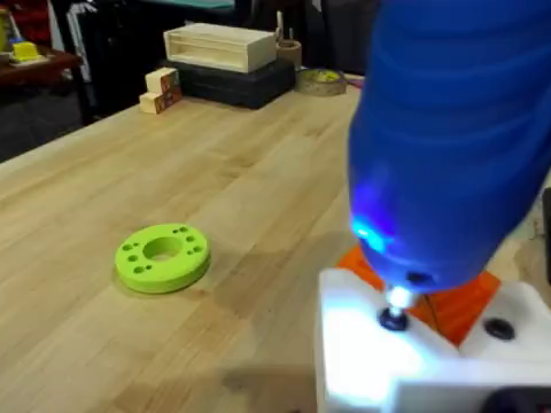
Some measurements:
the depth at the spot at (181, 31)? Tell me briefly.

Somewhere near 32.4 inches.

the depth at the spot at (333, 17)? Tell me briefly.

Somewhere near 55.4 inches.

the depth at the spot at (301, 178)? Tell me briefly.

Somewhere near 22.5 inches.

the depth at the spot at (48, 215)? Tell me briefly.

Somewhere near 19.6 inches.

